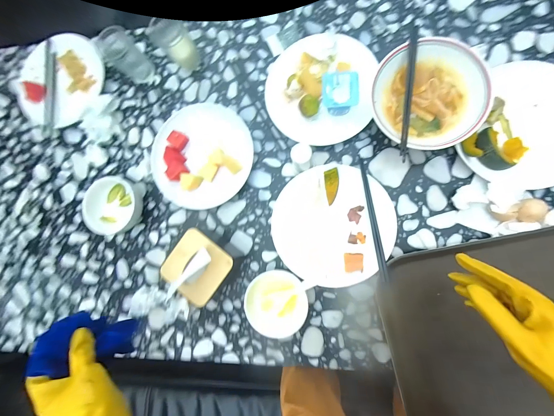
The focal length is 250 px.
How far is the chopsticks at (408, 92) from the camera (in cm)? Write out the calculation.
Opposite edges: (415, 25), (402, 156)
Physical span ~ 22.3 cm
Apparent span = sqrt((415 - 402)**2 + (156 - 25)**2) = 132 px
Depth = focal length * physical span / apparent span = 250 * 22.3 / 132 = 42.2 cm
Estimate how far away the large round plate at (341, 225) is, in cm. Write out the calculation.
Opposite edges: (270, 225), (397, 225)
Physical span ~ 24.5 cm
Apparent span = 397 - 270 = 127 px
Depth = focal length * physical span / apparent span = 250 * 24.5 / 127 = 48.2 cm
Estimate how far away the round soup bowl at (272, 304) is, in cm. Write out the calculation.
Opposite edges: (275, 269), (275, 339)
Physical span ~ 13.4 cm
Apparent span = 339 - 269 = 70 px
Depth = focal length * physical span / apparent span = 250 * 13.4 / 70 = 47.9 cm
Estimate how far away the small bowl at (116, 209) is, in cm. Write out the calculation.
Opposite edges: (81, 205), (143, 205)
Physical span ~ 13.5 cm
Apparent span = 143 - 81 = 62 px
Depth = focal length * physical span / apparent span = 250 * 13.5 / 62 = 54.4 cm
